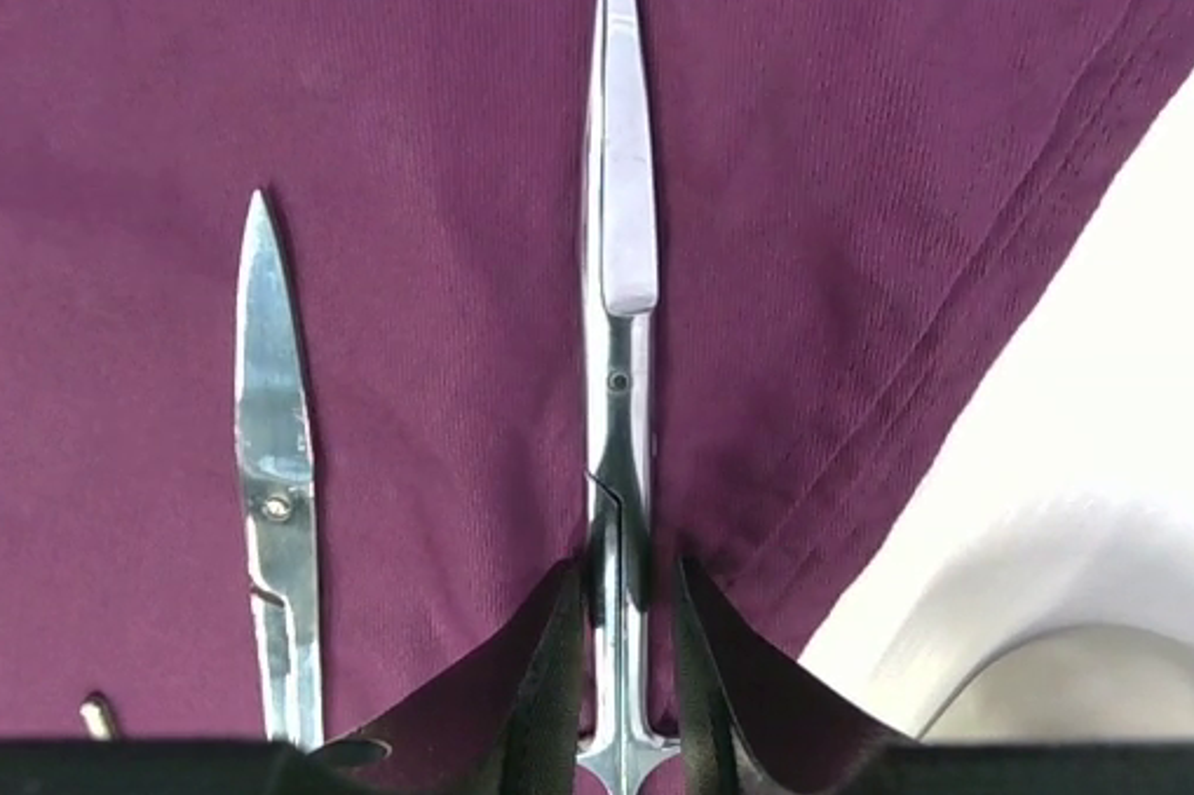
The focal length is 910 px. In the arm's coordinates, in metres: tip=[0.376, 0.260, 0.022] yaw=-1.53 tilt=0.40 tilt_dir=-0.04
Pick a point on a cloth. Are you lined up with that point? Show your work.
Cloth: at (906, 83)
Where the gripper would land: (625, 572)
Gap right in the picture ≈ 0.035 m
Gap up in the picture ≈ 0.075 m
Picture right, in the arm's axes = (cos(yaw), sin(yaw)) = (cos(-1.53), sin(-1.53)) = (0.041, -0.999)
Picture up, in the arm's axes = (-sin(yaw), cos(yaw)) = (0.999, 0.041)
Move = gap right × picture right + gap up × picture up = 0.035 × (0.041, -0.999) + 0.075 × (0.999, 0.041) = (0.076, -0.032) m
Goal = tip + move = (0.376, 0.260) + (0.076, -0.032) = (0.452, 0.228) m
Distance to move = √(0.076² + (-0.032)²) = 0.082 m
Lined up (within 0.02 m)? 0.082 ≥ 0.02, so no
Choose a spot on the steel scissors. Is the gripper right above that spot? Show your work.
Steel scissors: at (625, 751)
Where the gripper would land: (625, 572)
Gap right in the picture ≈ -0.001 m
Gap up in the picture ≈ -0.035 m
Picture right, in the arm's axes = (cos(yaw), sin(yaw)) = (cos(-1.53), sin(-1.53)) = (0.041, -0.999)
Picture up, in the arm's axes = (-sin(yaw), cos(yaw)) = (0.999, 0.041)
Move = gap right × picture right + gap up × picture up = -0.001 × (0.041, -0.999) + (-0.035) × (0.999, 0.041) = (-0.035, 0.000) m
Goal = tip + move = (0.376, 0.260) + (-0.035, 0.000) = (0.341, 0.260) m
Distance to move = √((-0.035)² + 0.000²) = 0.035 m
Lined up (within 0.02 m)? 0.035 ≥ 0.02, so no
